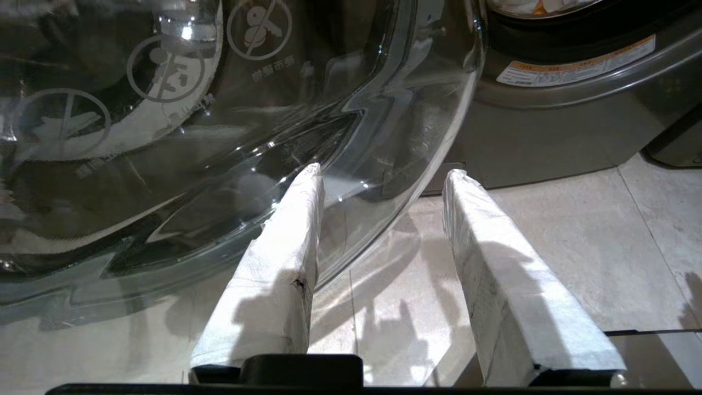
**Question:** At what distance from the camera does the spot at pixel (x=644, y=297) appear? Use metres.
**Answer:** 0.706 metres

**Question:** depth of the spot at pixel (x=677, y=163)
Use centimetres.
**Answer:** 80.9 centimetres

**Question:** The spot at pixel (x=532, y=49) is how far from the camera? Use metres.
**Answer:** 0.540 metres

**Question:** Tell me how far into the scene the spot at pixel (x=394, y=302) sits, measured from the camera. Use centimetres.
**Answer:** 72.6 centimetres

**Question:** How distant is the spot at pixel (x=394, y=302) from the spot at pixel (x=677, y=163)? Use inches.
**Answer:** 28.7 inches

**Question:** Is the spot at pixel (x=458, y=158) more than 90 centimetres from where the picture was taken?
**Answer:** Nope

